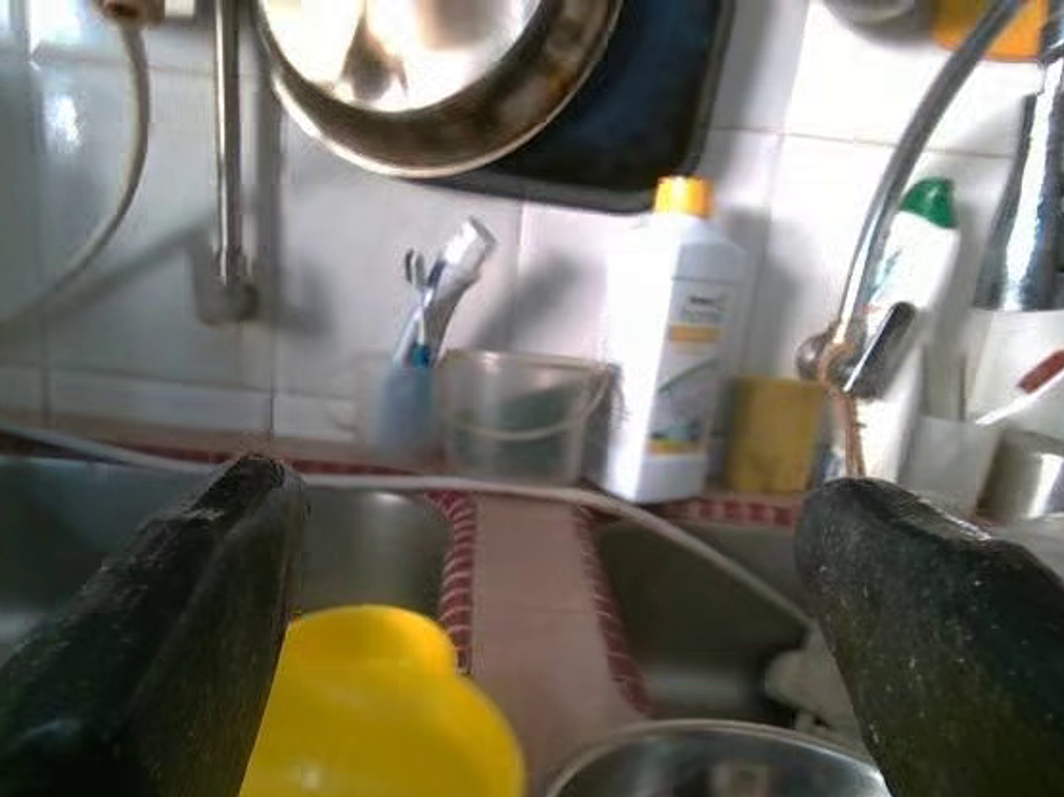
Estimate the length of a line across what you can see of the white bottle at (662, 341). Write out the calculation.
Actual size ≈ 22.3 cm
Endpoints: (634, 501), (692, 179)
Apparent size = √((692 − 634)² + (501 − 179)²) = 327 px
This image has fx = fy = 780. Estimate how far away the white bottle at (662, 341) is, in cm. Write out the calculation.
Distance = focal length × actual size ÷ apparent size = 780 × 22.3 ÷ 327 = 53.2 cm
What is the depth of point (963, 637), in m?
0.07
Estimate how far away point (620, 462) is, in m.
0.55
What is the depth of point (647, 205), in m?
0.58
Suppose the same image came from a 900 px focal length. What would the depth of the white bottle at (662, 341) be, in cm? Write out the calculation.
Distance = focal length × actual size ÷ apparent size = 900 × 22.3 ÷ 327 = 61.4 cm
